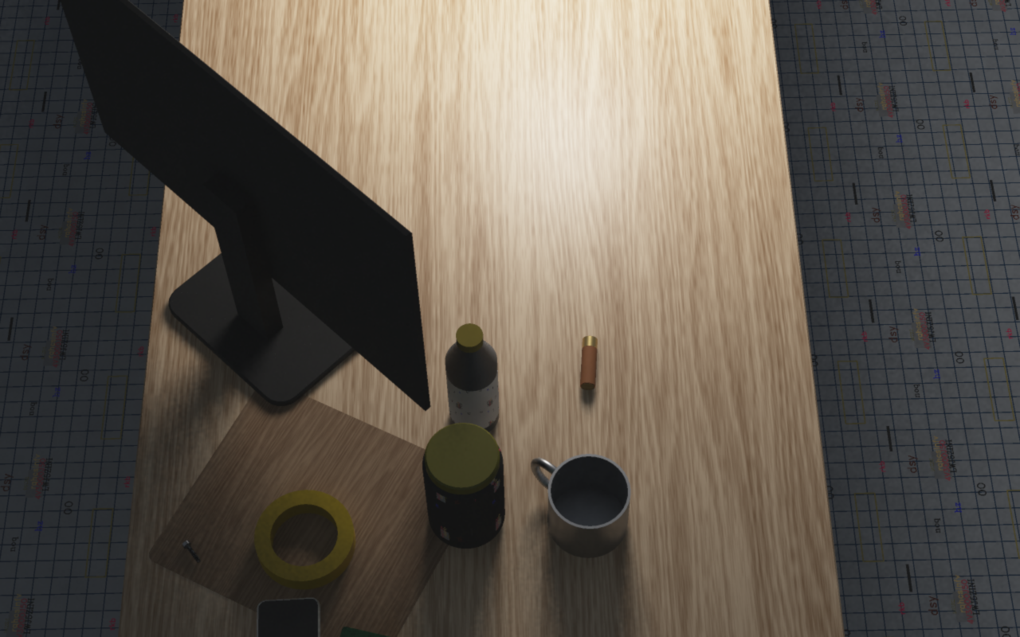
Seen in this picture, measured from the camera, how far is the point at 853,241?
3192 mm

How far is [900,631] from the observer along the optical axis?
2.81 meters

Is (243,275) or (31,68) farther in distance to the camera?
(31,68)

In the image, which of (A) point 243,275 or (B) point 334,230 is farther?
(A) point 243,275

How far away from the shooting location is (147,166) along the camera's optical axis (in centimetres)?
216.2

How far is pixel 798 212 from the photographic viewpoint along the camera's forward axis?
10.582 ft

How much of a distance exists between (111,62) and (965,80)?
74.51 inches

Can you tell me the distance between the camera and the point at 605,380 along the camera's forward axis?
2149 millimetres

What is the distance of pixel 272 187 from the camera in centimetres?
188.3

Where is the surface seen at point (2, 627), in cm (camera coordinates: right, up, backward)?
(-79.8, -48.6, -283.6)

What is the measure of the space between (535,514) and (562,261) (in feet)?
1.14

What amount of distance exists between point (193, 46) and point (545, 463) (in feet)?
2.67

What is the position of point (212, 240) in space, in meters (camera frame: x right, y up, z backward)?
(-0.373, 0.098, -2.261)

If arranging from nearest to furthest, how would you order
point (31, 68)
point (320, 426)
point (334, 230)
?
point (334, 230)
point (320, 426)
point (31, 68)

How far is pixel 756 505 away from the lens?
81.18 inches

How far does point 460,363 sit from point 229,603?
14.66 inches

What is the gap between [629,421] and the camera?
212.0 cm
